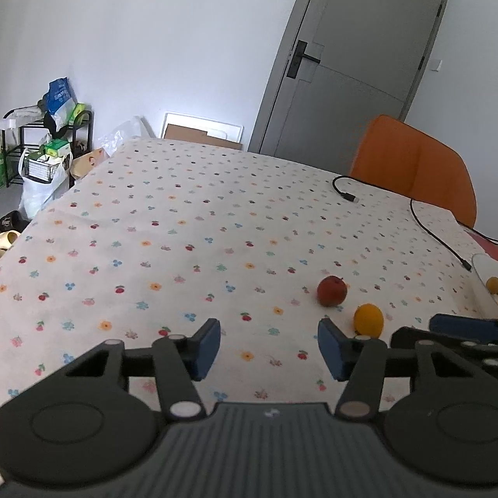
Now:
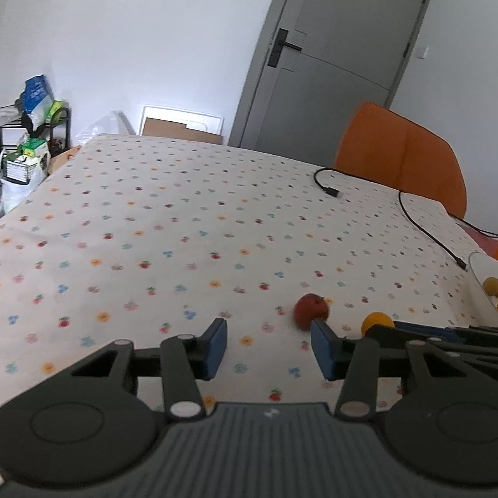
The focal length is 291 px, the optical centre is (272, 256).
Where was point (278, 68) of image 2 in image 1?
[296, 79]
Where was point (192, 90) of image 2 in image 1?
[213, 99]
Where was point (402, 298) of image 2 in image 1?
[410, 289]
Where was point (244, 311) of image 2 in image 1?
[274, 289]
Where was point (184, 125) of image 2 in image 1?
[205, 132]
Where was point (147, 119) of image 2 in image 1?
[169, 125]
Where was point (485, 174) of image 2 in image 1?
[495, 185]
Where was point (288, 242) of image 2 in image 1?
[310, 237]
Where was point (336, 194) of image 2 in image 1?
[353, 199]
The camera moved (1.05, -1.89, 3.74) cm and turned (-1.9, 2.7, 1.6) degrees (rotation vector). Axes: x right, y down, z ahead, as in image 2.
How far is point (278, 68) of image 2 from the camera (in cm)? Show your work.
Match in image 1: (296, 79)
Lens distortion: too large to triangulate
Depth by eye ≈ 133.2 cm
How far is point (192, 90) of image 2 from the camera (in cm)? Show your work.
Match in image 1: (213, 99)
Lens distortion: too large to triangulate
Depth by eye ≈ 135.0 cm
